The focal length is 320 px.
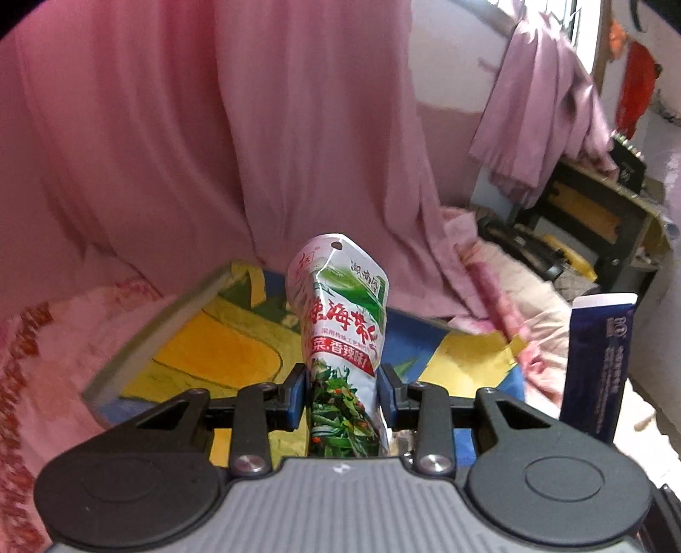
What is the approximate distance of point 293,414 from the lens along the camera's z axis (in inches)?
4.00

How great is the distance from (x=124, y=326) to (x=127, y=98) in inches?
11.10

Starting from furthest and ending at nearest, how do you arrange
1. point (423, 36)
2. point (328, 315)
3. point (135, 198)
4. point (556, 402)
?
point (423, 36)
point (135, 198)
point (556, 402)
point (328, 315)

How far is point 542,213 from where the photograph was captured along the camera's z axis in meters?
0.737

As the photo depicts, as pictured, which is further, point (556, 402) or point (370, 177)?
point (370, 177)

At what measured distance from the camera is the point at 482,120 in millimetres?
583

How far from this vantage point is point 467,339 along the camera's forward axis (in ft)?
1.131

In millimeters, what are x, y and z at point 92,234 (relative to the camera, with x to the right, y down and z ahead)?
(-356, -88, 337)

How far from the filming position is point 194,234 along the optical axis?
424 mm

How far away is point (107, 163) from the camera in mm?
288

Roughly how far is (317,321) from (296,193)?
1.216 ft

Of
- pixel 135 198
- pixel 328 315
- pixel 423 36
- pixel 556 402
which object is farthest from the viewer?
pixel 423 36

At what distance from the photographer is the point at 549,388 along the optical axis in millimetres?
312

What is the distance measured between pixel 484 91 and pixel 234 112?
0.551m

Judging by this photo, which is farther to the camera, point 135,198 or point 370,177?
point 370,177

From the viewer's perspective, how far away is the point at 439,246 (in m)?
0.489

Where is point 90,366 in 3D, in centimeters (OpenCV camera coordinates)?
(-24.6, 6.9, 22.8)

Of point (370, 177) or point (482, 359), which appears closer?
point (482, 359)

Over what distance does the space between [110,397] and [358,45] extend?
1.692 feet

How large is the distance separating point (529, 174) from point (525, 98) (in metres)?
0.186

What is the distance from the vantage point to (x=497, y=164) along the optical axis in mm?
632

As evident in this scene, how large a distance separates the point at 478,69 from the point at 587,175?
374 mm

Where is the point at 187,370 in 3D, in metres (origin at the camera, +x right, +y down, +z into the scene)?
(-0.147, 0.071, 0.268)
